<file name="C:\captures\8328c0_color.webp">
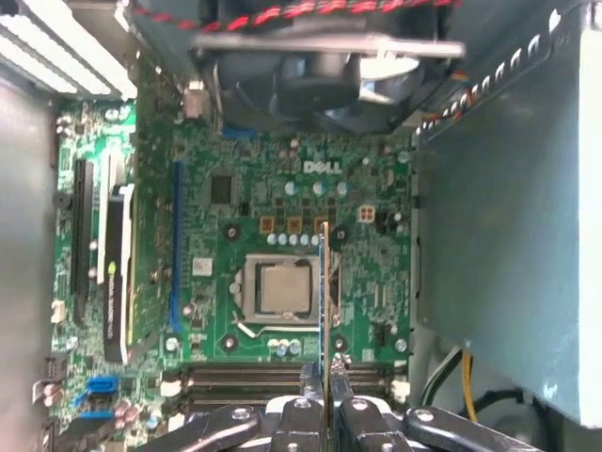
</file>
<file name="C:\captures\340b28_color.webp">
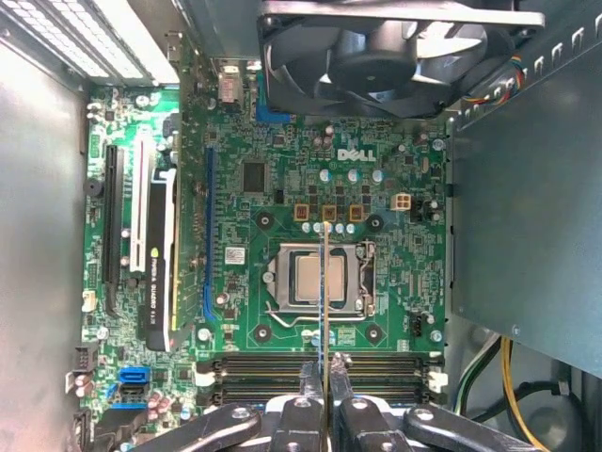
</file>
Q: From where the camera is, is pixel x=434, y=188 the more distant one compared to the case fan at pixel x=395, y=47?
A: Yep
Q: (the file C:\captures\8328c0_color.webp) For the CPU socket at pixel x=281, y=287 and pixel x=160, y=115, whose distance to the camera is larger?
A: The CPU socket at pixel x=281, y=287 is deeper.
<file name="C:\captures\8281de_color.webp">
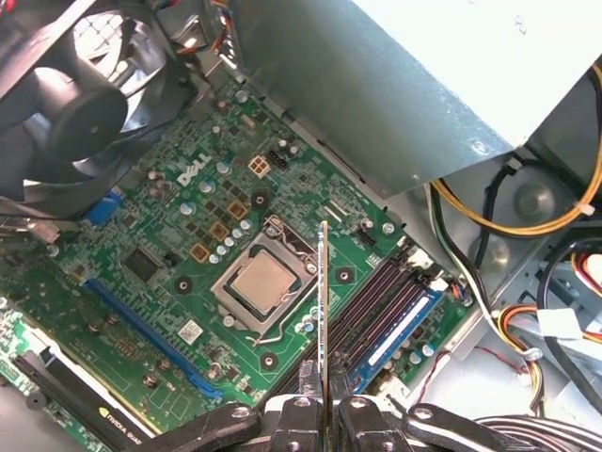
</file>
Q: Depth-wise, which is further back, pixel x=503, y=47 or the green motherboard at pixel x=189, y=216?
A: The green motherboard at pixel x=189, y=216.
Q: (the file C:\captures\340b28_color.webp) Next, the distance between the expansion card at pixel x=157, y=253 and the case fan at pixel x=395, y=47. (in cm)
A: Estimated: 13.8 cm.
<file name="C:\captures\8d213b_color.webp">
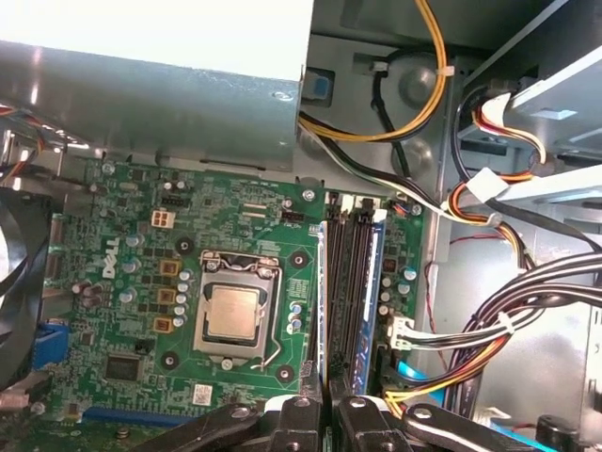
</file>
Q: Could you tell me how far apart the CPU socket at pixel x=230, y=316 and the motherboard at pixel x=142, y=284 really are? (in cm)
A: approx 6.1 cm
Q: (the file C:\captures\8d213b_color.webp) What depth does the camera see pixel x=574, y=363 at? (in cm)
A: The camera is 27.6 cm from pixel x=574, y=363.
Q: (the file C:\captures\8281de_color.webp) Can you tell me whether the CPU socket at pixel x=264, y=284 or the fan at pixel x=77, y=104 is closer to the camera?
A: The fan, it seems.
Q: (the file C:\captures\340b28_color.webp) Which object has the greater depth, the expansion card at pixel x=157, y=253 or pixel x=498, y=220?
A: That's pixel x=498, y=220.
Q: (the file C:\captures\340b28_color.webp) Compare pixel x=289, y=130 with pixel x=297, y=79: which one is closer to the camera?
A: I'd say pixel x=297, y=79.
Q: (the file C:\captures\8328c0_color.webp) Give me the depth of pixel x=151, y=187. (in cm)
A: 20.5 cm.
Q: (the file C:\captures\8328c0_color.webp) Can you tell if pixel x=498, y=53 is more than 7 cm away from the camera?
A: Yep
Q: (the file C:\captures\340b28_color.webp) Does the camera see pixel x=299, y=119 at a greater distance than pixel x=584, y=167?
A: Yep
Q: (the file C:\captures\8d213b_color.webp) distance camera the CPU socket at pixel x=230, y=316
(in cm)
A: 23.8 cm or so.
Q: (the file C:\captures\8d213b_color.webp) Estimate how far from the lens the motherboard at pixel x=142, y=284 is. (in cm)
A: Close to 24.2 cm.
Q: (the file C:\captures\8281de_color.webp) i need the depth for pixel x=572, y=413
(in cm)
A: The depth is 21.0 cm.
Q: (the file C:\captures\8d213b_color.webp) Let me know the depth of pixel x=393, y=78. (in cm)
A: It's about 26.4 cm away.
